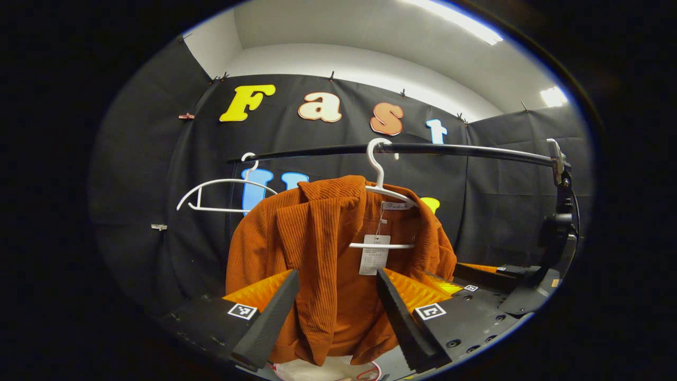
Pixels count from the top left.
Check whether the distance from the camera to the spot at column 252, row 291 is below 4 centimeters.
Nope.
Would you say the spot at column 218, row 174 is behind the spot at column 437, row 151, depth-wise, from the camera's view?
Yep.
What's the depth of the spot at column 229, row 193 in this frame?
~48.8 centimeters.
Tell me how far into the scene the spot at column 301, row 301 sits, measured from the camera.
~19.1 centimeters.
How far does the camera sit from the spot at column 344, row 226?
~21.2 centimeters.
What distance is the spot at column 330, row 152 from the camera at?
~29.8 centimeters.
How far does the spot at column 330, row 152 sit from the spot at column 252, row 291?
~27.0 centimeters.
